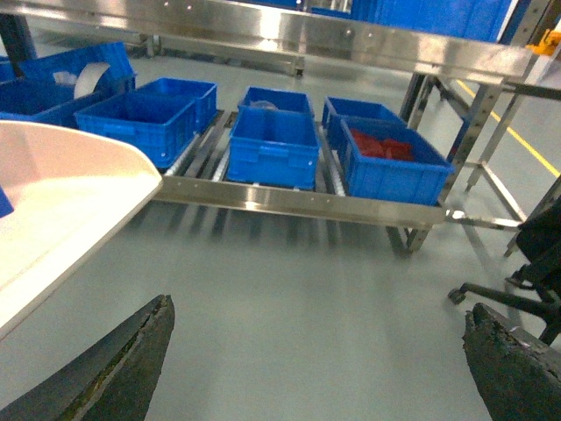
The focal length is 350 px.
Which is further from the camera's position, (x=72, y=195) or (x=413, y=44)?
(x=413, y=44)

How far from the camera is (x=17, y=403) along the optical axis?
62mm

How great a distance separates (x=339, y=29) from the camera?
2.927 feet

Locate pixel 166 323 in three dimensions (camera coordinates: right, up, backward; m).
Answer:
(-0.033, -0.028, -0.095)

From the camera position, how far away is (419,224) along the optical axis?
52.33 inches

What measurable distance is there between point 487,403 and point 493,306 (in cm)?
151.1

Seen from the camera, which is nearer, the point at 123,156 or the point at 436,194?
the point at 123,156

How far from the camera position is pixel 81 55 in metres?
1.581

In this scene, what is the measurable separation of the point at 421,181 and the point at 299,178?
0.435 meters

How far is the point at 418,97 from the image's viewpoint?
1.911m

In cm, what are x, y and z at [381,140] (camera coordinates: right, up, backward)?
(42.9, 35.6, -158.4)

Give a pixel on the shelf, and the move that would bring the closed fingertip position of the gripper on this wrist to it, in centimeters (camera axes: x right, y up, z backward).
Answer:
[290, 196], offset (0.4, 10.2, -114.6)

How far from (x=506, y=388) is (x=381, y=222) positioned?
1269 millimetres

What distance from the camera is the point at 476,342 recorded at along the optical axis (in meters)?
0.093

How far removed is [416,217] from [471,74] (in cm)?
51.6

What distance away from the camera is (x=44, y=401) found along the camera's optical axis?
0.204 ft

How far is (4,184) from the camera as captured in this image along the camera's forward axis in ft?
0.941

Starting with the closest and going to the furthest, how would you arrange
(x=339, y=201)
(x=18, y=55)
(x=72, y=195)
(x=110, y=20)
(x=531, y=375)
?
(x=531, y=375) → (x=72, y=195) → (x=110, y=20) → (x=339, y=201) → (x=18, y=55)
